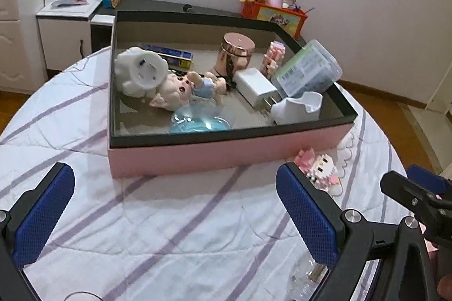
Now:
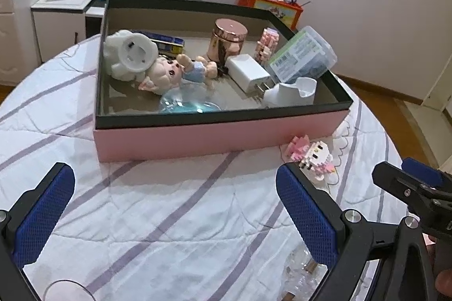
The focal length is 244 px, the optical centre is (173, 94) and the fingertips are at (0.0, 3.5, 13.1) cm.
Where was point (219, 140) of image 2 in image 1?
[228, 155]
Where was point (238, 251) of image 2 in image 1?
[246, 261]
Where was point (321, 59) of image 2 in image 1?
[326, 74]
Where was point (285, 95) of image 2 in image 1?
[292, 110]
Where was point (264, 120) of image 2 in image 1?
[272, 137]
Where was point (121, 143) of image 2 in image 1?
[134, 160]
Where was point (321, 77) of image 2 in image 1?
[326, 90]
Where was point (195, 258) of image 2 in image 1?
[205, 269]
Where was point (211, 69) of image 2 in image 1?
[220, 85]
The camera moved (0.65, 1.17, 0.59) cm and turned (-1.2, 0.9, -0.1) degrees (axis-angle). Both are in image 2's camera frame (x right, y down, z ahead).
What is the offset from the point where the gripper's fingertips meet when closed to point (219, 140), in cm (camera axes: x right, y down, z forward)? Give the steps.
Match in image 1: (228, 155)
Lens distortion: too large to triangulate
Depth: about 21.6 cm
Right of the camera: about 4.2 cm
Down from the camera: about 4.2 cm
From the fingertips = (right, down, depth) - fingertips = (4.2, 4.2, 21.6) - (0.0, 3.5, 13.1) = (4.2, 0.7, 8.5) cm
Is that point where the fingertips would close? no
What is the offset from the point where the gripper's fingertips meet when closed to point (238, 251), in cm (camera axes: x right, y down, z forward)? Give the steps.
Match in image 1: (246, 261)
Lens distortion: too large to triangulate
Depth: about 16.0 cm
Right of the camera: about 5.2 cm
Down from the camera: about 12.5 cm
From the fingertips = (right, down, depth) - fingertips = (5.2, 12.5, 16.0) - (0.0, 3.5, 13.1) = (5.2, 9.0, 2.9) cm
Is that point where the fingertips would close? no
